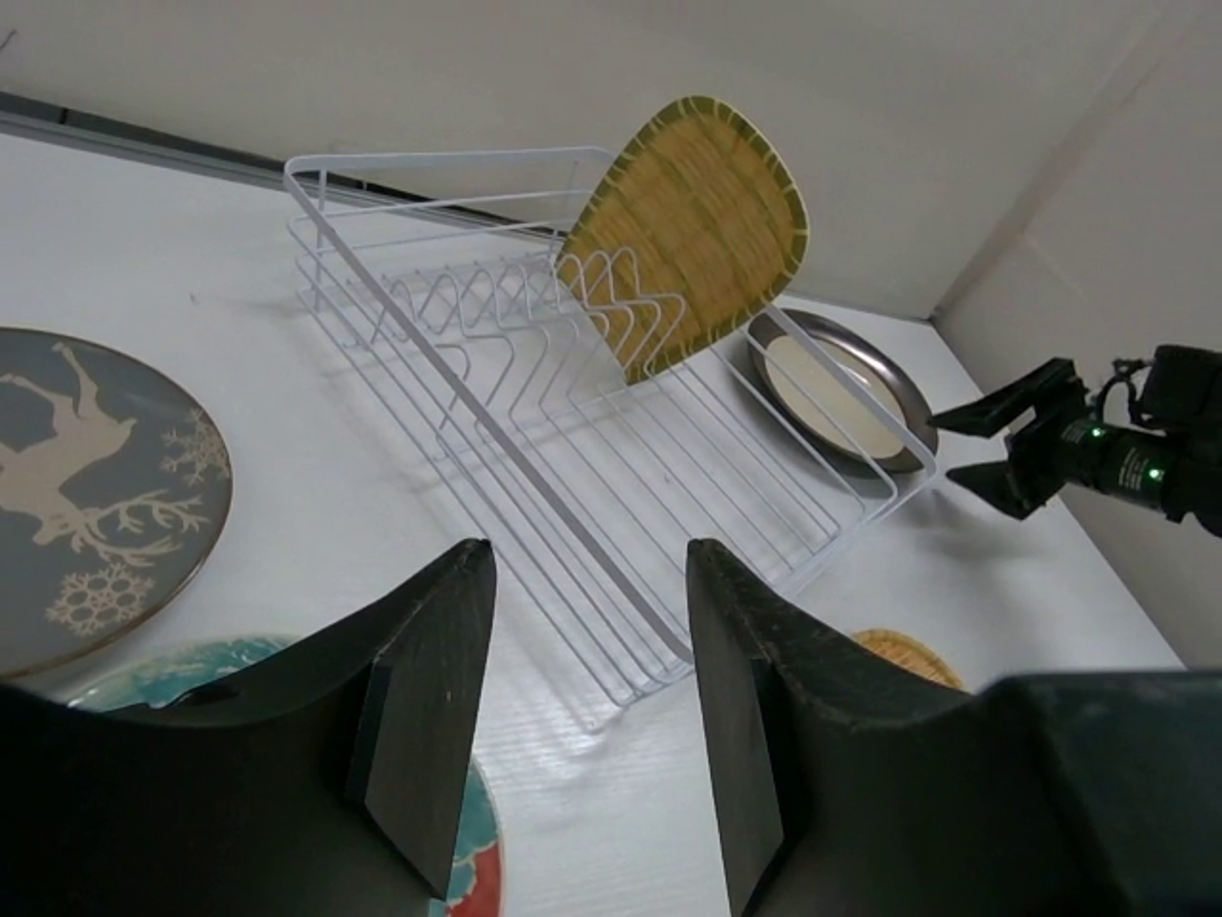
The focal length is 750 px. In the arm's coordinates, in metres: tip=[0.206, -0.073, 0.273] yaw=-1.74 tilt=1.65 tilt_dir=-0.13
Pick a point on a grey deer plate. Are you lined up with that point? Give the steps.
Grey deer plate: pixel (117, 482)
Where the gripper would land, going straight down: (364, 899)
Offset right in the picture ≈ -0.172 m
Offset up in the picture ≈ 0.174 m
Picture right, in the arm's axes = (cos(yaw), sin(yaw)) = (cos(-1.74), sin(-1.74)) = (-0.168, -0.986)
Picture up, in the arm's axes = (-sin(yaw), cos(yaw)) = (0.986, -0.168)
Move = offset right × picture right + offset up × picture up = -0.172 × (-0.168, -0.986) + 0.174 × (0.986, -0.168) = (0.200, 0.140) m
Goal = tip + move = (0.206, -0.073) + (0.200, 0.140) = (0.406, 0.067) m
Length of the move = √(0.200² + 0.140²) = 0.244 m
Lined up (within 0.02 m)? 0.244 ≥ 0.02, so no
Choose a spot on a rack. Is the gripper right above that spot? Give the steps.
Rack: pixel (587, 472)
Where the gripper would land, going straight down: (364, 899)
Offset right in the picture ≈ 0.097 m
Offset up in the picture ≈ 0.298 m
Picture right, in the arm's axes = (cos(yaw), sin(yaw)) = (cos(-1.74), sin(-1.74)) = (-0.168, -0.986)
Picture up, in the arm's axes = (-sin(yaw), cos(yaw)) = (0.986, -0.168)
Move = offset right × picture right + offset up × picture up = 0.097 × (-0.168, -0.986) + 0.298 × (0.986, -0.168) = (0.278, -0.146) m
Goal = tip + move = (0.206, -0.073) + (0.278, -0.146) = (0.484, -0.219) m
Length of the move = √(0.278² + (-0.146)²) = 0.314 m
Lined up (within 0.02 m)? 0.314 ≥ 0.02, so no
